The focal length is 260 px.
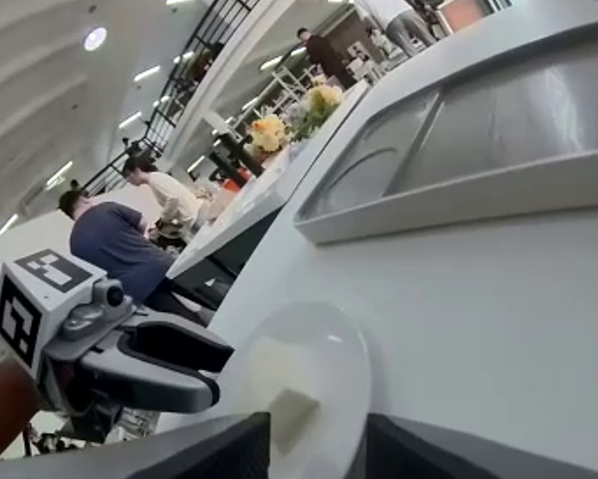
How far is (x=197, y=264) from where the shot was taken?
867 mm

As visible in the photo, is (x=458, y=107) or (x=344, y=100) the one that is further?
(x=344, y=100)

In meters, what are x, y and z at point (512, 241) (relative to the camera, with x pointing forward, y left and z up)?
(0.110, -0.106, 0.003)

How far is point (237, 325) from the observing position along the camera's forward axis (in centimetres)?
28.2

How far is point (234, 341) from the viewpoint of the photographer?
264 mm

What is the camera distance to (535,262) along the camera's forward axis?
0.094m

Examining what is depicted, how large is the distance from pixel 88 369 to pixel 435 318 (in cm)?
22.6

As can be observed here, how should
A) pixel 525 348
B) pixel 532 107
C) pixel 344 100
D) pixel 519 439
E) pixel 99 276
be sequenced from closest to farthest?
pixel 519 439, pixel 525 348, pixel 532 107, pixel 99 276, pixel 344 100

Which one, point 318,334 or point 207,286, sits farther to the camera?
point 207,286

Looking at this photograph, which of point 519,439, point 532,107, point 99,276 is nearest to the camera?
point 519,439

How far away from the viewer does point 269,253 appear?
0.370 m

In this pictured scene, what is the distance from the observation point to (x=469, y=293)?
0.111 m

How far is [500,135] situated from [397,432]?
188 millimetres

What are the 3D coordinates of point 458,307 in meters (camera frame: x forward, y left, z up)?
(0.110, -0.076, -0.031)

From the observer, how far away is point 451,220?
142 mm

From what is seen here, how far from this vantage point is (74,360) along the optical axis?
0.475ft

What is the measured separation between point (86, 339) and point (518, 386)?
0.879 ft

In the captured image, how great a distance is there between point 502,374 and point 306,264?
0.195 m

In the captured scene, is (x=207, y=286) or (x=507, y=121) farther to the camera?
(x=207, y=286)

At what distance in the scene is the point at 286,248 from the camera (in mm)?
330

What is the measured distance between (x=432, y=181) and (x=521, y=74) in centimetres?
15.9

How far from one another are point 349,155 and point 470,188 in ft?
0.730

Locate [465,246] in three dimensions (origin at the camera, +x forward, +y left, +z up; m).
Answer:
(0.131, -0.092, -0.002)
